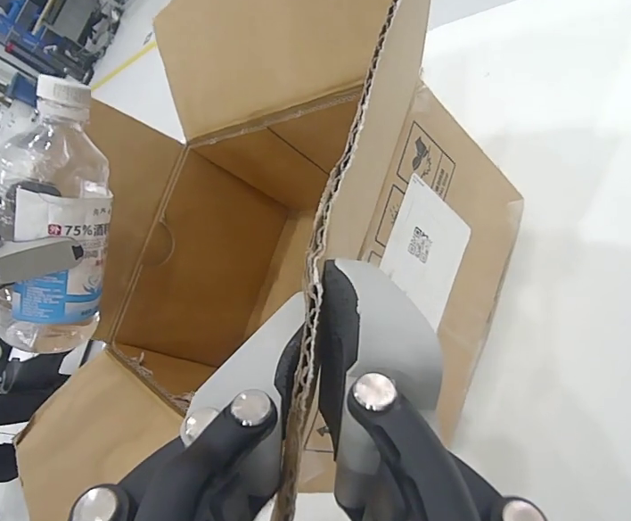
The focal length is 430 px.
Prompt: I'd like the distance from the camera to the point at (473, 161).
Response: Around 24.2 centimeters.

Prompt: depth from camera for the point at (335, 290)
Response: Around 11.4 centimeters.

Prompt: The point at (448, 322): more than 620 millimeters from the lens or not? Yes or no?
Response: No.

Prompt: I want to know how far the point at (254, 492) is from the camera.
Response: Around 8.5 centimeters.

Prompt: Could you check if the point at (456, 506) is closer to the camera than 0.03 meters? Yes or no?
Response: No.

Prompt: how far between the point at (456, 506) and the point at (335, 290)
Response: Around 6.1 centimeters.

